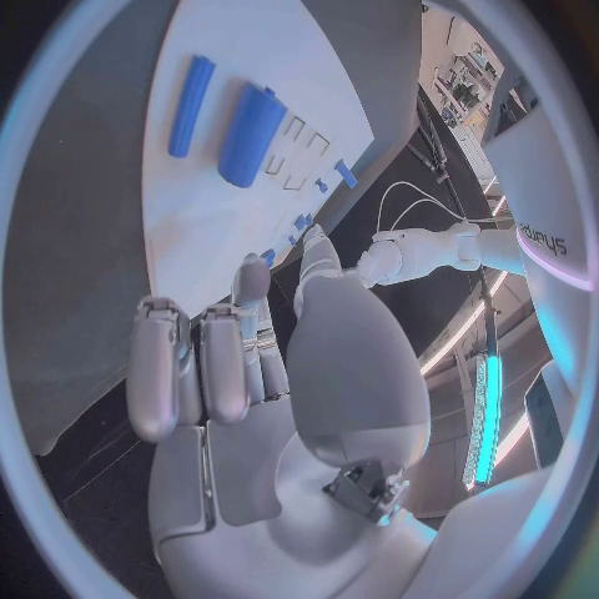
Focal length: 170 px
- Is point (195, 230) or point (185, 219) the nearer one? Tell me briefly.
- Looks like point (185, 219).
- Give me the range from the camera to point (265, 235). Answer in a sentence.
- It's 293 millimeters away.
- point (267, 211) further from lens than point (443, 252)
Yes or no?
- No.
- depth from camera for point (251, 207)
Answer in a sentence.
- That's 199 millimeters.
- In the actual world, point (421, 321) is how far from point (251, 207)? Tell me briefly.
- approx 1149 millimeters
- Depth of point (421, 321) from the viewer? Tell me briefly.
- 905 millimeters or so.
